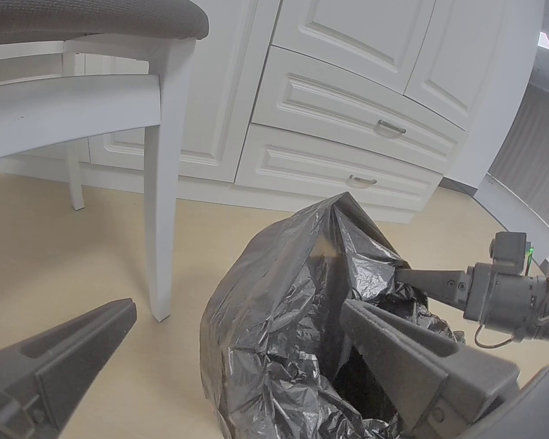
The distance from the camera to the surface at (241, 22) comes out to 35.4 centimetres.
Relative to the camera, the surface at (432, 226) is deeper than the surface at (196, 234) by 49.8 centimetres.
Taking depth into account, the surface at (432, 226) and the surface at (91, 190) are 140.8 centimetres apart.
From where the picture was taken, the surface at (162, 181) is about 18.9 centimetres away.
